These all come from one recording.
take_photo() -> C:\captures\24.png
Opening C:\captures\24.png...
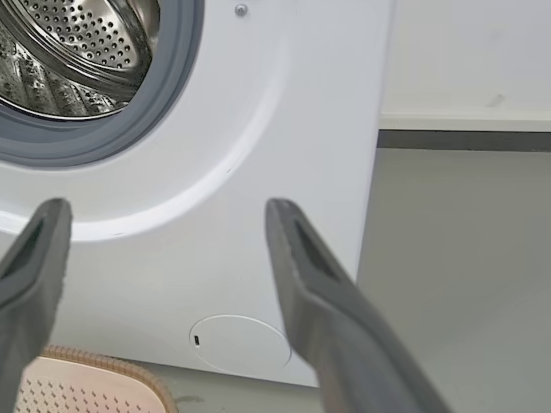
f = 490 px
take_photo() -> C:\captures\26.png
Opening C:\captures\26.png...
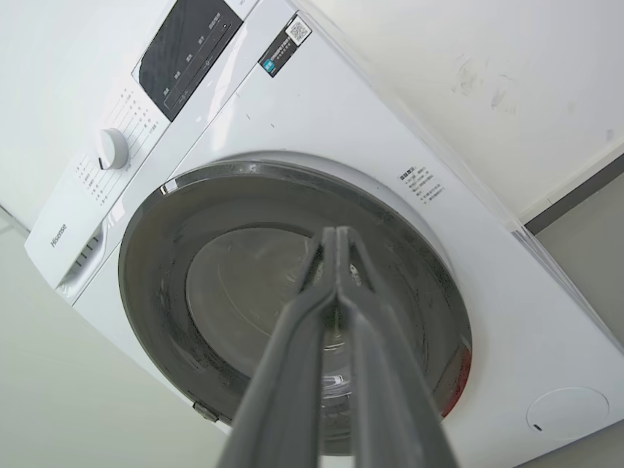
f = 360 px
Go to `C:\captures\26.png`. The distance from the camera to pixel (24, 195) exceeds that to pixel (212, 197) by 906mm.
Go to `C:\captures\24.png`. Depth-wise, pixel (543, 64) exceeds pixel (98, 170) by 512mm.
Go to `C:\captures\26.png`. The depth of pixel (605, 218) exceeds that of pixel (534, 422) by 289mm.
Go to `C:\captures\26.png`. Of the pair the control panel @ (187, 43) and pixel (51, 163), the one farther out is pixel (51, 163).
